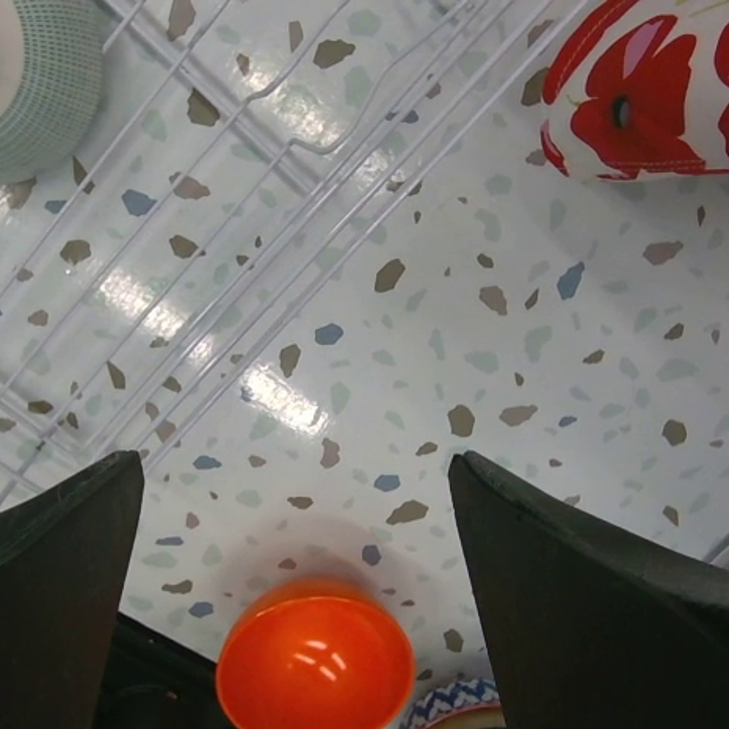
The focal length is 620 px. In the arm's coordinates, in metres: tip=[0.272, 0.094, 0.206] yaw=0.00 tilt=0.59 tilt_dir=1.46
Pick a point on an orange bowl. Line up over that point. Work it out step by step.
Orange bowl: pixel (315, 667)
Going straight down, the gripper lands at: (270, 316)
Gap right in the picture ≈ 0.024 m
Gap up in the picture ≈ -0.220 m
Picture right, in the arm's axes = (cos(yaw), sin(yaw)) = (cos(0.00), sin(0.00)) = (1.000, 0.000)
Picture up, in the arm's axes = (-sin(yaw), cos(yaw)) = (0.000, 1.000)
Move = gap right × picture right + gap up × picture up = 0.024 × (1.000, 0.000) + (-0.220) × (0.000, 1.000) = (0.024, -0.220) m
Goal = tip + move = (0.272, 0.094) + (0.024, -0.220) = (0.296, -0.126) m
Length of the move = √(0.024² + (-0.220)²) = 0.221 m
Lined up already (within 0.02 m)? 0.221 ≥ 0.02, so no
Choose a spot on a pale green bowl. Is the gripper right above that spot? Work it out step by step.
Pale green bowl: pixel (47, 116)
Going straight down, the gripper lands at: (270, 316)
Gap right in the picture ≈ -0.093 m
Gap up in the picture ≈ 0.095 m
Picture right, in the arm's axes = (cos(yaw), sin(yaw)) = (cos(0.00), sin(0.00)) = (1.000, 0.000)
Picture up, in the arm's axes = (-sin(yaw), cos(yaw)) = (0.000, 1.000)
Move = gap right × picture right + gap up × picture up = -0.093 × (1.000, 0.000) + 0.095 × (0.000, 1.000) = (-0.093, 0.095) m
Goal = tip + move = (0.272, 0.094) + (-0.093, 0.095) = (0.179, 0.189) m
Length of the move = √((-0.093)² + 0.095²) = 0.133 m
Lined up (within 0.02 m)? 0.133 ≥ 0.02, so no
